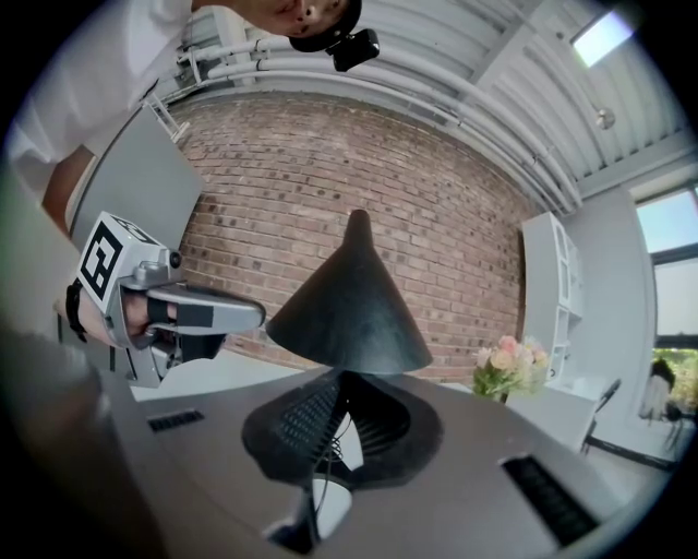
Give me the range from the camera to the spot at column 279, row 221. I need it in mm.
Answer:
707 mm
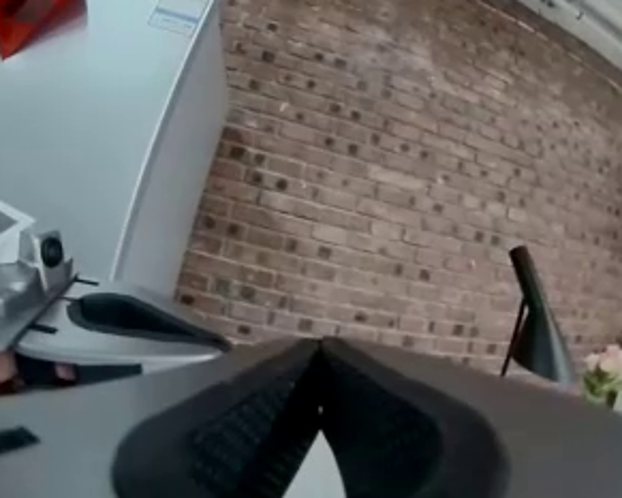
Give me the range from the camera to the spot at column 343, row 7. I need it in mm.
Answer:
985 mm
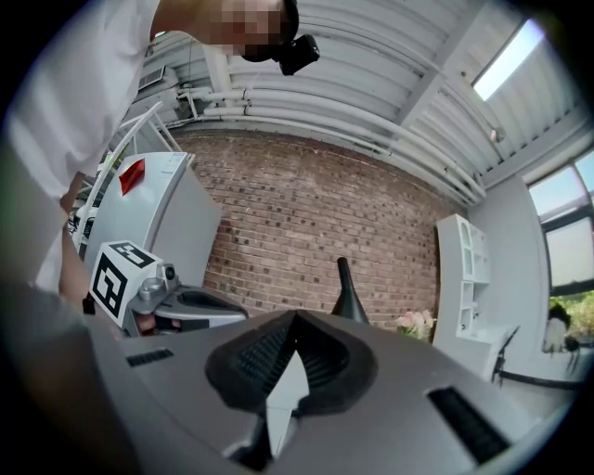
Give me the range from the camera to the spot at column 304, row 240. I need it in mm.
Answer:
1041 mm
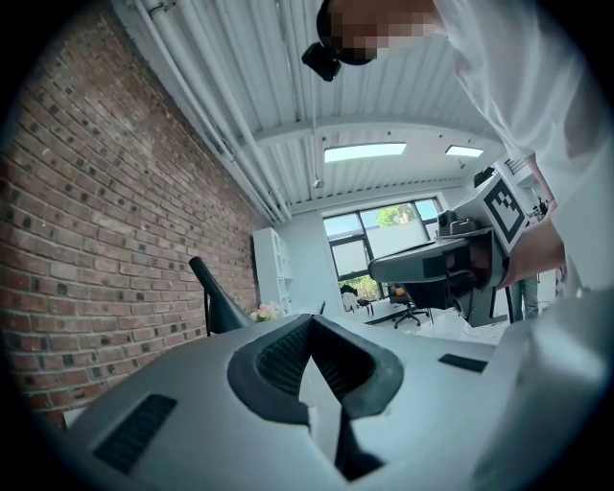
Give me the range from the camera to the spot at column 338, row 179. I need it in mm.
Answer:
2814 mm
